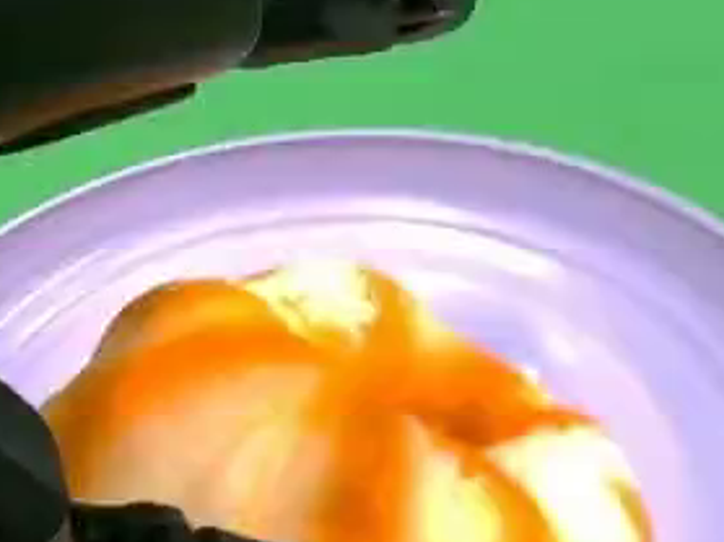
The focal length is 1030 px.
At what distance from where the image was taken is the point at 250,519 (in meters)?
0.150

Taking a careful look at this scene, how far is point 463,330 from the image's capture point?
0.250 m

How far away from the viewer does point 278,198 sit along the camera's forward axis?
0.287 meters

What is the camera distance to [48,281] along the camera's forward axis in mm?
253

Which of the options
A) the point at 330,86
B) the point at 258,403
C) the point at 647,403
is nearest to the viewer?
the point at 258,403

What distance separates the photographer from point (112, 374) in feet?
0.558

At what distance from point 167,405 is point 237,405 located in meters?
0.011

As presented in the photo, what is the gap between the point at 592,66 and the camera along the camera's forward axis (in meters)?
0.384

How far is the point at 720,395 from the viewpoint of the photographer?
0.723ft

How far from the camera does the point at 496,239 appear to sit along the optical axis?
10.75 inches

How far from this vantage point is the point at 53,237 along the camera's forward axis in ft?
0.843

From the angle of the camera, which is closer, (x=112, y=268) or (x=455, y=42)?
(x=112, y=268)

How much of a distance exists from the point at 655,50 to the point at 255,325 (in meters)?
0.263

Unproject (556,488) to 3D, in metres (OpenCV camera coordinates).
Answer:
(0.032, 0.037, 0.172)

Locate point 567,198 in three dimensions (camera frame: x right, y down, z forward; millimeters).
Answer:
(52, -19, 272)

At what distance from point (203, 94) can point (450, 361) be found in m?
0.194

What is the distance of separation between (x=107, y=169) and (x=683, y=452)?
19.9 centimetres

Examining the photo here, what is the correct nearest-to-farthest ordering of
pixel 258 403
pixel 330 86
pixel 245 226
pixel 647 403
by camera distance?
pixel 258 403 → pixel 647 403 → pixel 245 226 → pixel 330 86

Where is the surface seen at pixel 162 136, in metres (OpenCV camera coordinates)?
(-0.068, -0.045, 0.344)

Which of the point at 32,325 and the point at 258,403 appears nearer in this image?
the point at 258,403

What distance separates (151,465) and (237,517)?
1.7 centimetres

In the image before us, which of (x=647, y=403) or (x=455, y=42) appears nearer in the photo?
(x=647, y=403)
